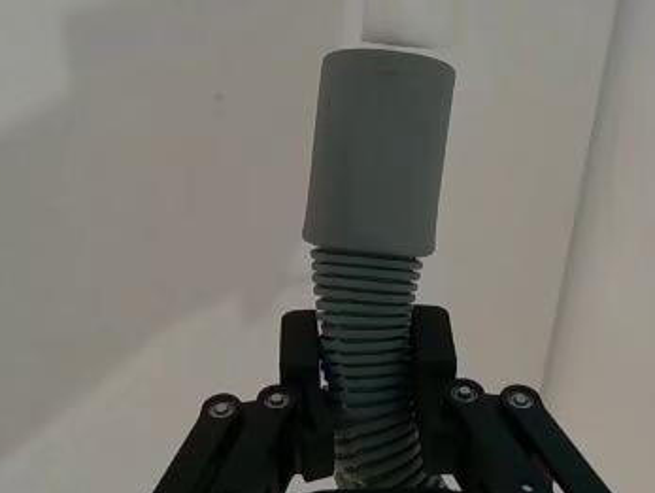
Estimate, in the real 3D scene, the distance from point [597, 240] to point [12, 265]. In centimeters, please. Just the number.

25.7

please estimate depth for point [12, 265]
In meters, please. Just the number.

0.235

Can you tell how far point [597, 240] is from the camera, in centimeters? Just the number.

35.2

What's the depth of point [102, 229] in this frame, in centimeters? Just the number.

24.5

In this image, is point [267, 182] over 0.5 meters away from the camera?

No.

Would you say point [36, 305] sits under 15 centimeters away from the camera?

No.

